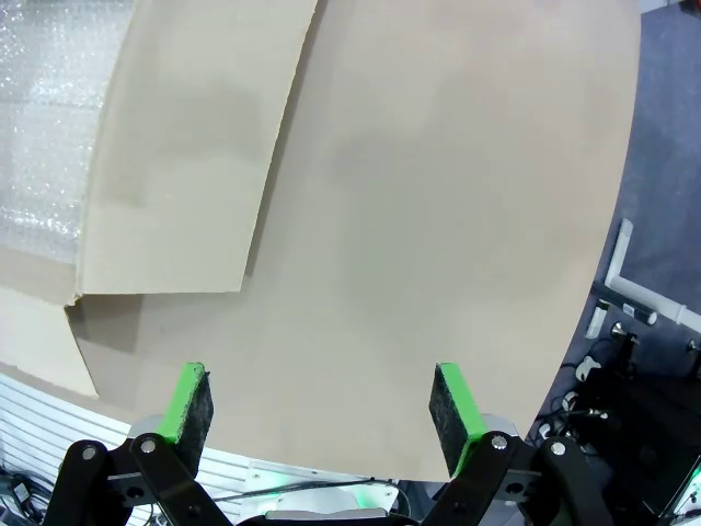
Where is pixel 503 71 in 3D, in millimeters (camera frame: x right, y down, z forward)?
(133, -174, 301)

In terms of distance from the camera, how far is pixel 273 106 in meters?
0.27

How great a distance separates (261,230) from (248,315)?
0.243ft

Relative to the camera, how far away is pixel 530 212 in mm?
334

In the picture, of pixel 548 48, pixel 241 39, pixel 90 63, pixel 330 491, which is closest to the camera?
pixel 241 39

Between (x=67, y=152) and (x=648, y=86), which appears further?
(x=648, y=86)

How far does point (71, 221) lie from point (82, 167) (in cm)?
4.9

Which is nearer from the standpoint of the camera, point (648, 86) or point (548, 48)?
point (548, 48)

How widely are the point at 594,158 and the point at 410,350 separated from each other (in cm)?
25.9

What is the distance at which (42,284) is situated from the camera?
223 millimetres

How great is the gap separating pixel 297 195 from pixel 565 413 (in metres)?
1.42

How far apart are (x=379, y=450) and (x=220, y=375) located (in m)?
0.18

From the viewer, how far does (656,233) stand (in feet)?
3.89

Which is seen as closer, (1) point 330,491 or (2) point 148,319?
(2) point 148,319

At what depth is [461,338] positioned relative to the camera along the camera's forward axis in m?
0.36

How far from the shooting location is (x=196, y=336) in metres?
0.34

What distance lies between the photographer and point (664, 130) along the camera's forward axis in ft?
3.54

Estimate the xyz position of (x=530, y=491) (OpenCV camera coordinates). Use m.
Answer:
(0.048, 0.058, 0.087)

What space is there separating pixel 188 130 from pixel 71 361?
0.19m

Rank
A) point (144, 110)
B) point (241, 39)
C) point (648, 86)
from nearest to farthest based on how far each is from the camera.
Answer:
1. point (144, 110)
2. point (241, 39)
3. point (648, 86)

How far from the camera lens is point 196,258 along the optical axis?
0.27 meters

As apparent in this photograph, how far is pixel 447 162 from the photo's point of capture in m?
0.32

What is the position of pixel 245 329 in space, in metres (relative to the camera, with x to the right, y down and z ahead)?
(-0.092, 0.051, 0.337)
